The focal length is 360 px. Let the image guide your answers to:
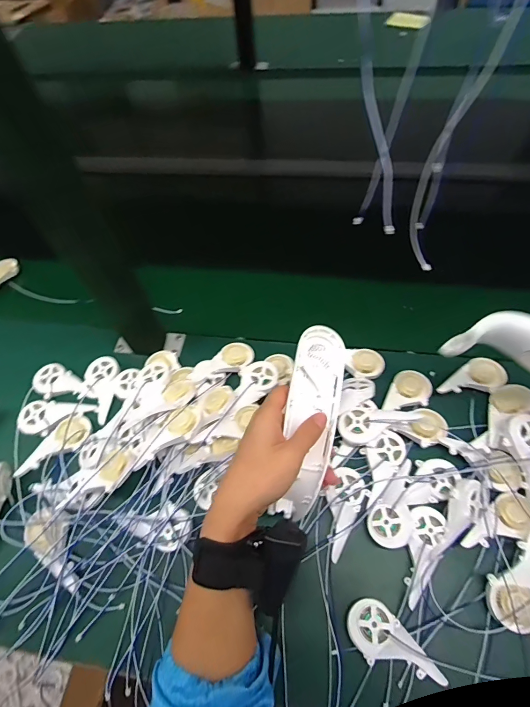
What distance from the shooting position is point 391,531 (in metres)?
0.37

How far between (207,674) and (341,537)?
0.568 feet

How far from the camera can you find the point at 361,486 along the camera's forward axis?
40.0 centimetres

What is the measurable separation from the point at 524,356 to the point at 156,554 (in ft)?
1.40

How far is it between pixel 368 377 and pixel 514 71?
0.73m

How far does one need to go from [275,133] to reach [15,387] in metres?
1.03

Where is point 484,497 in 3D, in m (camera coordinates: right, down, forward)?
(0.232, 0.153, 0.381)

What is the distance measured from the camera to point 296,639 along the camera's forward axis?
348 millimetres

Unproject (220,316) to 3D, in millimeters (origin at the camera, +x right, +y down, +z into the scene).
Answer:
(-76, -63, 608)

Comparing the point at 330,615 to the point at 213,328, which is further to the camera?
the point at 213,328

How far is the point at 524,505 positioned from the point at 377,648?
21.1cm

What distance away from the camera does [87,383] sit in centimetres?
49.9

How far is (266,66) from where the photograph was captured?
980 mm

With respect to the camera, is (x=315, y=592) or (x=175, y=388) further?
(x=175, y=388)

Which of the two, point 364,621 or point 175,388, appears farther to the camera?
point 175,388

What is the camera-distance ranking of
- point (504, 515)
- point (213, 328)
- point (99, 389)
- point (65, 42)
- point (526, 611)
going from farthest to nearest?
point (65, 42), point (213, 328), point (99, 389), point (504, 515), point (526, 611)

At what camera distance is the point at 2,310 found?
1.998 ft

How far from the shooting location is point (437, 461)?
412 mm

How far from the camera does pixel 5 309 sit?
23.98 inches

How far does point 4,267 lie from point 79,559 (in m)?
0.53

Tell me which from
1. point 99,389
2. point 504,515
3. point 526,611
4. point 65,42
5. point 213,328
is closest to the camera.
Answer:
point 526,611

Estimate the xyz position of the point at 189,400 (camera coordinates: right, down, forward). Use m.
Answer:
(-0.093, 0.057, 0.440)

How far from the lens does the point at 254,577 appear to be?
285mm
